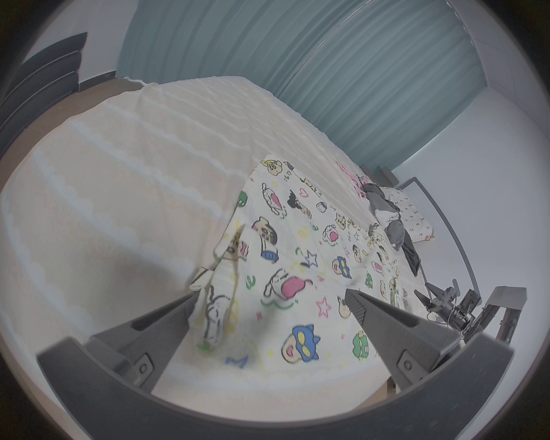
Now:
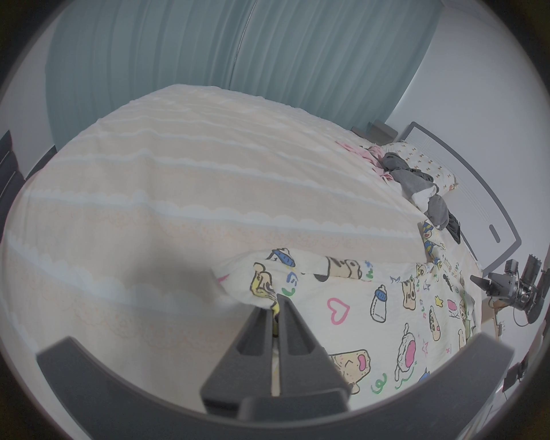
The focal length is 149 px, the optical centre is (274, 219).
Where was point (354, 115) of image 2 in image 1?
[367, 155]
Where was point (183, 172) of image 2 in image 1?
[259, 133]
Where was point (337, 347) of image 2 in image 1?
[299, 198]
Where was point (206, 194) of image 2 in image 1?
[267, 144]
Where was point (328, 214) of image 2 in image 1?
[310, 175]
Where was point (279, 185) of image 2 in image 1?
[293, 157]
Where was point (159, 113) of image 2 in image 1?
[240, 98]
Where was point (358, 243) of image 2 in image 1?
[319, 190]
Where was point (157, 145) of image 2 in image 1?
[246, 116]
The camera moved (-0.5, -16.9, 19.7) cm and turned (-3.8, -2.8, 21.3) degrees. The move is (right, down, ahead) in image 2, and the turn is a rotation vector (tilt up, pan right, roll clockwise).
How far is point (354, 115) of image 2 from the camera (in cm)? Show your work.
Match in image 1: (367, 155)
Lens distortion: too large to triangulate
Estimated depth: about 123.3 cm
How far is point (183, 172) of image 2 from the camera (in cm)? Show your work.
Match in image 1: (259, 133)
Lens distortion: too large to triangulate
Estimated depth: about 14.4 cm
